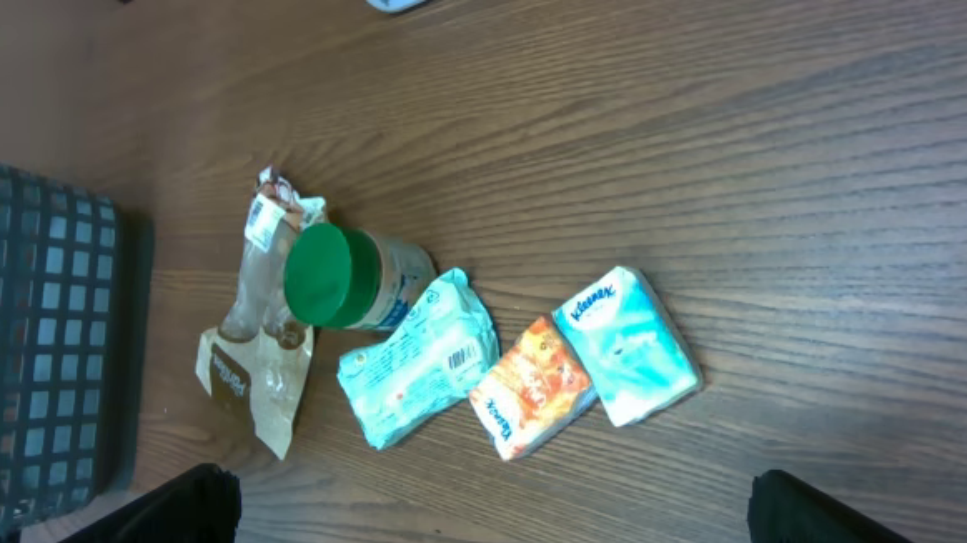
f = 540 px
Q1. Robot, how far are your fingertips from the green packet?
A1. The fingertips are 11.1 inches from the green packet.

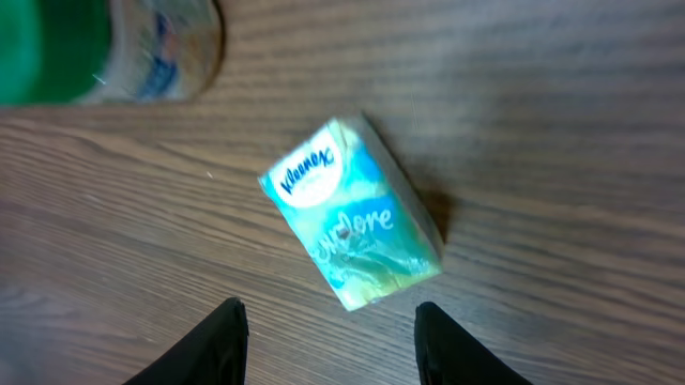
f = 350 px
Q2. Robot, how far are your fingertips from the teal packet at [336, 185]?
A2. The fingertips are 2.3 inches from the teal packet.

